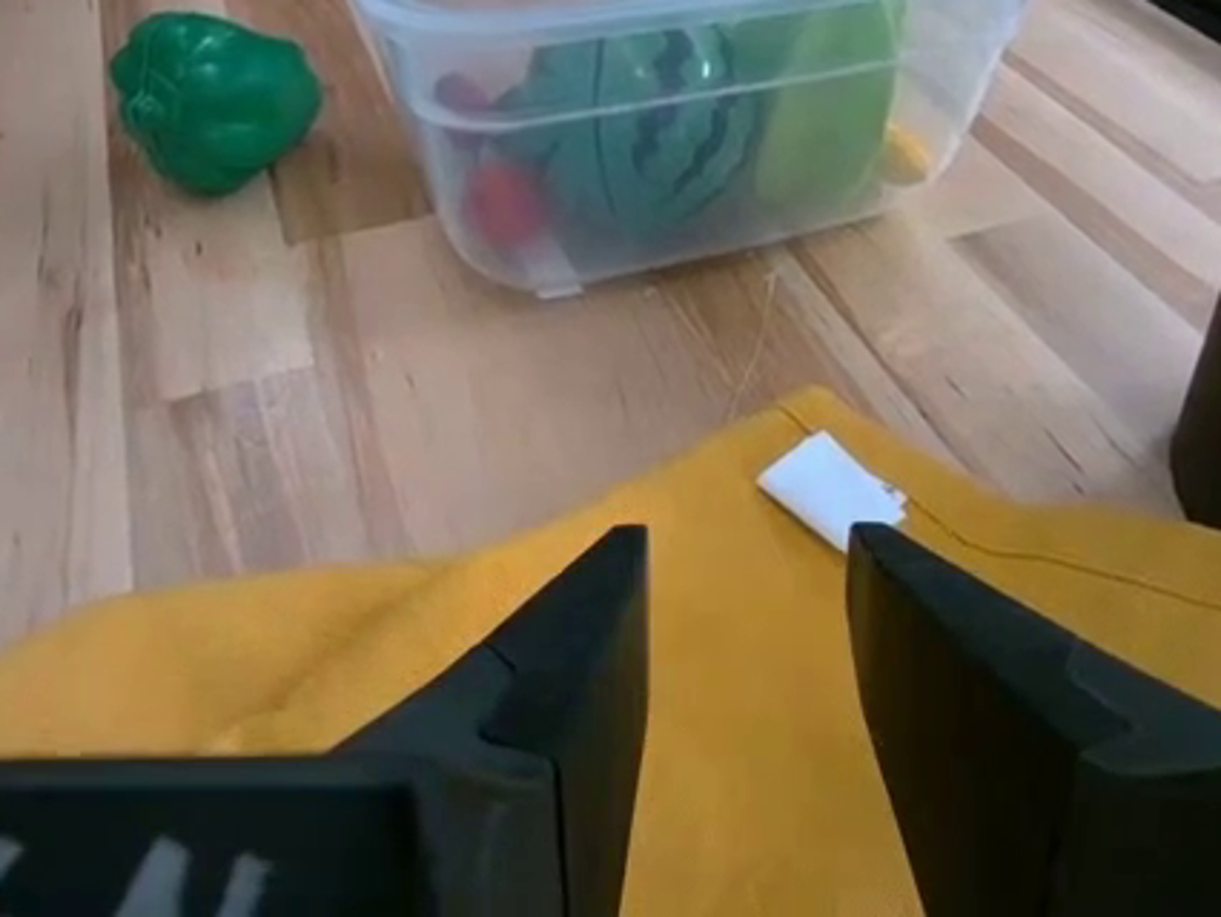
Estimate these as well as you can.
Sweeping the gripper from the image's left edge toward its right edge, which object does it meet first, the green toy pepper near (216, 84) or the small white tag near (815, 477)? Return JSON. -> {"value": "the green toy pepper"}
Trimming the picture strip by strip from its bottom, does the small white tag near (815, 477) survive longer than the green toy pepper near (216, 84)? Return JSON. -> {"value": "no"}
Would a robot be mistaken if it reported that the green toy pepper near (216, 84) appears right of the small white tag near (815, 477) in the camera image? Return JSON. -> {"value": "yes"}
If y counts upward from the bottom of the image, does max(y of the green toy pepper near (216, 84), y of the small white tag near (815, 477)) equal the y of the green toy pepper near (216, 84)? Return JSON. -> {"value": "yes"}
